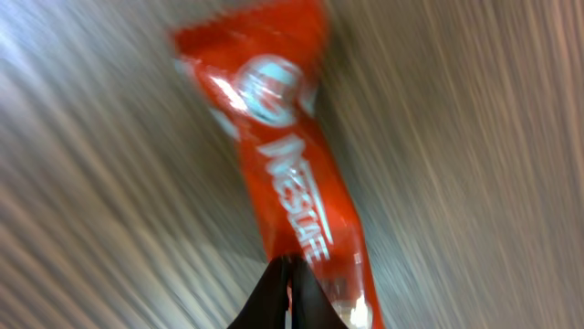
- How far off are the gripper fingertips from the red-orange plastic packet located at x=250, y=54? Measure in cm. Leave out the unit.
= 6.6
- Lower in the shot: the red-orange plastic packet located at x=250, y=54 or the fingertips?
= the fingertips
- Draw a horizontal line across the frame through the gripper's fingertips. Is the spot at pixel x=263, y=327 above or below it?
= below
